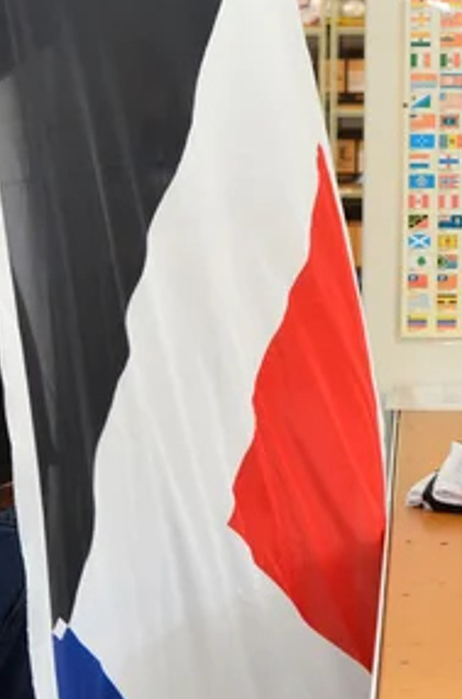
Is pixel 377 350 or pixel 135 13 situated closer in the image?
pixel 135 13

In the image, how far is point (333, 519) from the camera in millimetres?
1721

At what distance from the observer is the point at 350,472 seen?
5.73 ft

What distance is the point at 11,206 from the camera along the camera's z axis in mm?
1503

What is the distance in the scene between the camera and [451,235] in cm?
319

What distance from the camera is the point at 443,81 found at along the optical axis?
3.17m

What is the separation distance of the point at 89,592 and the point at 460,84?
76.0 inches

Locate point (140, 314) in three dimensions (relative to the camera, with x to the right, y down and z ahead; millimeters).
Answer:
(-90, -35, 1572)

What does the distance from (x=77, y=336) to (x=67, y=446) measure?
0.11 m

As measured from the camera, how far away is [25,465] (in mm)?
1435

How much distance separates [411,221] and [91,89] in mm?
1679

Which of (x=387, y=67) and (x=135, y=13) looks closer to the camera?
(x=135, y=13)

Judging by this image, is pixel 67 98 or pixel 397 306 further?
pixel 397 306

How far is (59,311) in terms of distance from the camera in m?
1.52

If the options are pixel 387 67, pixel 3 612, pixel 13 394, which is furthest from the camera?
pixel 387 67

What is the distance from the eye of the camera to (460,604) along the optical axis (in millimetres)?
1655

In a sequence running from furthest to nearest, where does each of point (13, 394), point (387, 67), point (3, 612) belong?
point (387, 67), point (3, 612), point (13, 394)

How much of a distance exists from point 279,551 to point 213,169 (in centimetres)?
40

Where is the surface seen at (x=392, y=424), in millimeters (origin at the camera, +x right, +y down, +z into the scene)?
(306, 142, 3058)

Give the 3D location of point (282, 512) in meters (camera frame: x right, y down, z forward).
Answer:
(0.05, 0.17, 1.64)

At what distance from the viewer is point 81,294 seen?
5.05ft

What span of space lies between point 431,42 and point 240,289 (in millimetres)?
1632

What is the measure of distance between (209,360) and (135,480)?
16cm
